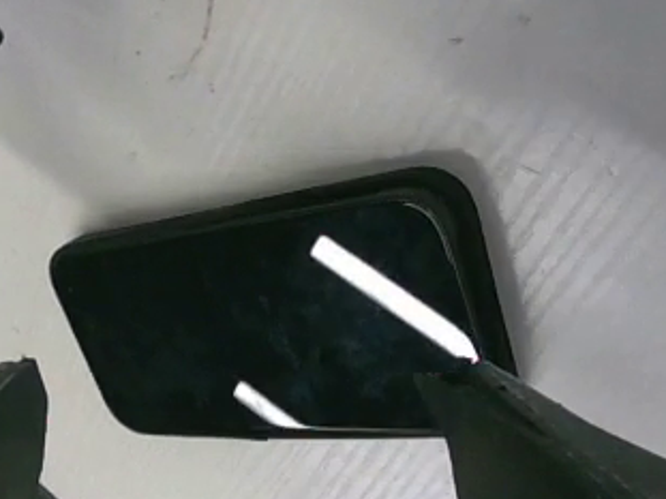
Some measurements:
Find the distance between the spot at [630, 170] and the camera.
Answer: 19.6 cm
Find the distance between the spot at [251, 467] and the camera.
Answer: 28.6 cm
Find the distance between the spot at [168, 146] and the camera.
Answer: 25.4 cm
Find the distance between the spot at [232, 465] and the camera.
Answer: 29.0 cm
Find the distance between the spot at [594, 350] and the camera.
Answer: 21.5 cm
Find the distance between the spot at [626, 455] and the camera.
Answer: 10.0 cm
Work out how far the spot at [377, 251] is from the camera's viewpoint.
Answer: 21.8 cm
